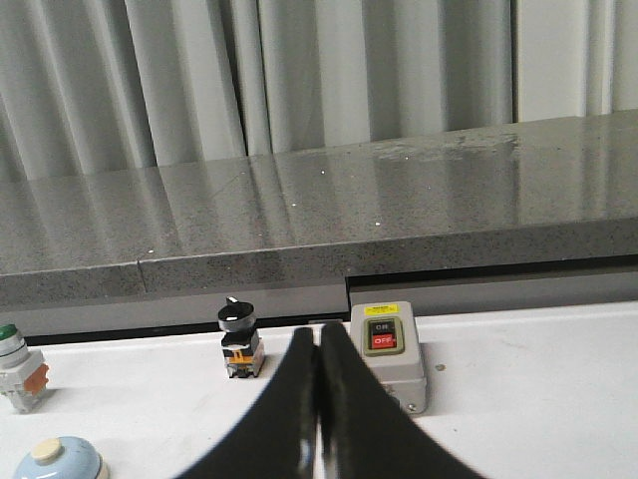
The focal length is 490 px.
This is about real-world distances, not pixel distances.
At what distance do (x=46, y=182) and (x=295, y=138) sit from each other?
57.3 cm

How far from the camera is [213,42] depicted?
104.4 cm

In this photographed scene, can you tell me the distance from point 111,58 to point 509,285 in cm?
96.5

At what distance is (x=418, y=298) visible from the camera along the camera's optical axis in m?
0.53

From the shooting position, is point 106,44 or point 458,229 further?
point 106,44

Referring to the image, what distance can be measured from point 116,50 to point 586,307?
3.366ft

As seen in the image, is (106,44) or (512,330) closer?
(512,330)

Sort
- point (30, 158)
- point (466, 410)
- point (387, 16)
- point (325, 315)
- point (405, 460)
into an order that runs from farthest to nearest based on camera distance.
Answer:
1. point (30, 158)
2. point (387, 16)
3. point (325, 315)
4. point (466, 410)
5. point (405, 460)

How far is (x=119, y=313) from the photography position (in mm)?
569

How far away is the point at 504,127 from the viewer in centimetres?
102.4

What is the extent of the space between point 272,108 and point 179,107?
0.23 m

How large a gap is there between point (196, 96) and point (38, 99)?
39.3cm

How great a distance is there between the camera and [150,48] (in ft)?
3.52

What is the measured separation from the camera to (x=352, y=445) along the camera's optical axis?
68mm

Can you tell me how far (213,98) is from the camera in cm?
109.0

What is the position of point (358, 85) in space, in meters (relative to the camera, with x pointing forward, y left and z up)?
(1.063, -0.092, 0.308)

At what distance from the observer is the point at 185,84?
1.12m

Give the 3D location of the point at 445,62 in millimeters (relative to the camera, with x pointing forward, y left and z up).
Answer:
(1025, -269, 343)

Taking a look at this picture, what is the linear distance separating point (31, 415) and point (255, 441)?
1.602 ft

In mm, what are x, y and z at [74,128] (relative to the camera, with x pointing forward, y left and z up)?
(1147, 559, 231)

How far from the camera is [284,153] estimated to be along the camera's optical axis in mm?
1104

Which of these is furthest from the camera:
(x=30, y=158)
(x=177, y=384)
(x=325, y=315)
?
(x=30, y=158)

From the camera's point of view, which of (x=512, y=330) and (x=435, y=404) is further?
(x=512, y=330)
